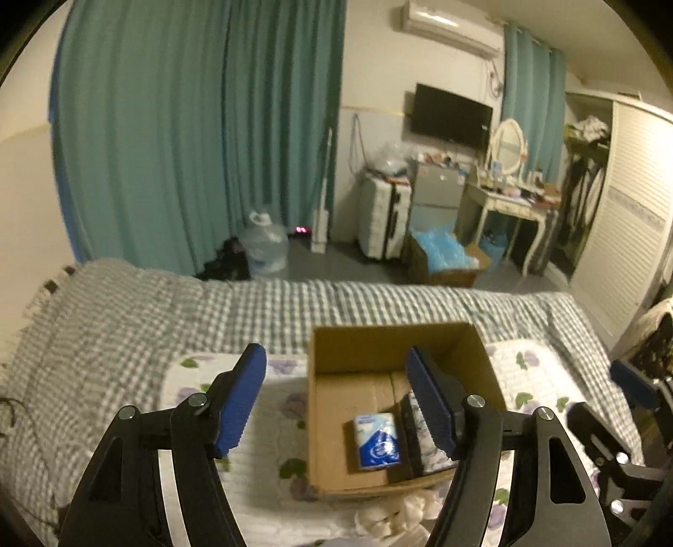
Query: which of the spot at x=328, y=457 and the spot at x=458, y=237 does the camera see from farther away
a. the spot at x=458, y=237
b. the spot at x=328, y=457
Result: a.
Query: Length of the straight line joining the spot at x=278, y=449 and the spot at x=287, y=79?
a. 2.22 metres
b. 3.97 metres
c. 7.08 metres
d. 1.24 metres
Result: a.
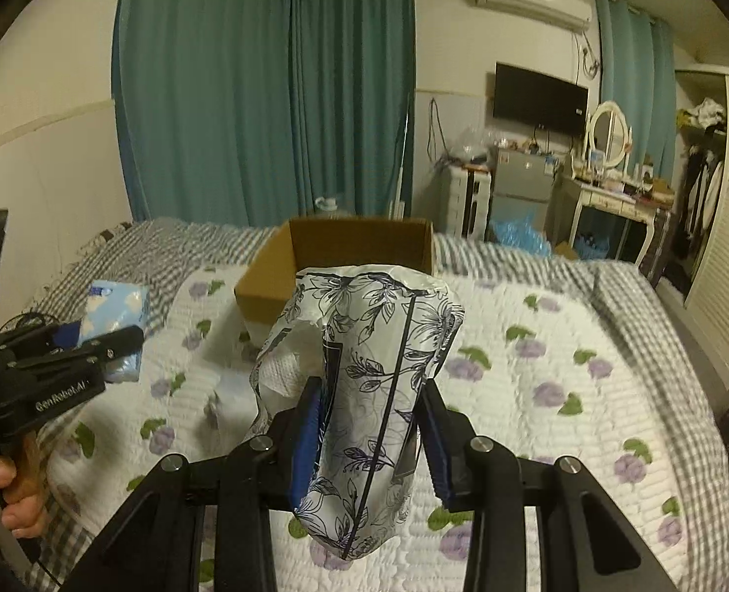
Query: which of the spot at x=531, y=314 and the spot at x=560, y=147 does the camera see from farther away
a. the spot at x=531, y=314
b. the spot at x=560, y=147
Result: b.
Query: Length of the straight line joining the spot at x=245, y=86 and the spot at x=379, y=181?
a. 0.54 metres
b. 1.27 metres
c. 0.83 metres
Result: b.
